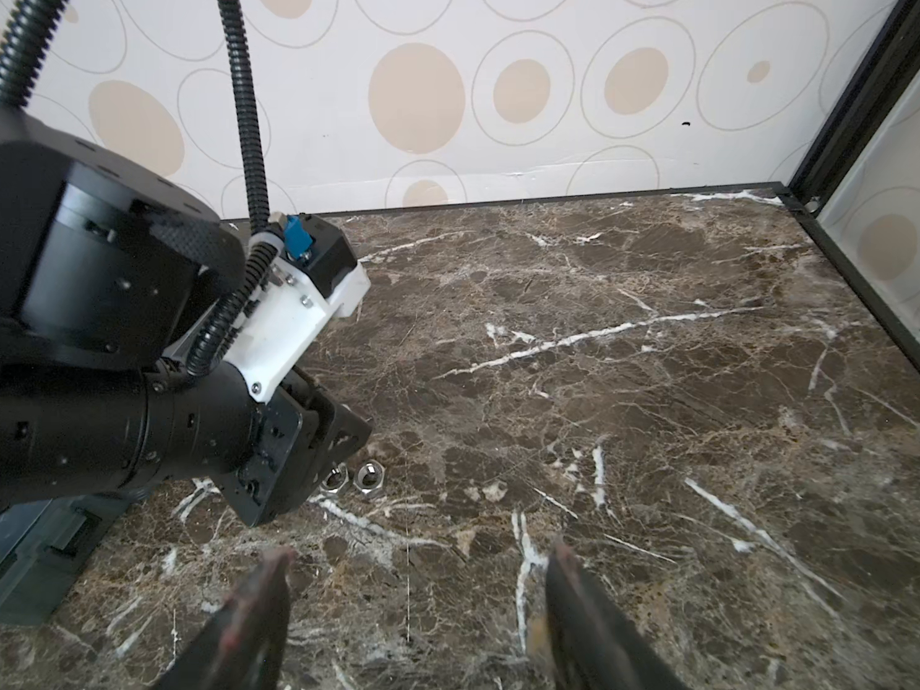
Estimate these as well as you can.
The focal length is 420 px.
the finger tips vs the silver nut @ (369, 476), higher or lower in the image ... lower
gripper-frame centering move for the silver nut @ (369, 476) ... left by 0.03 m, down by 0.13 m
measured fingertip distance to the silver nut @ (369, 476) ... 0.21 m
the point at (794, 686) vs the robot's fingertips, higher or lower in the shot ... lower
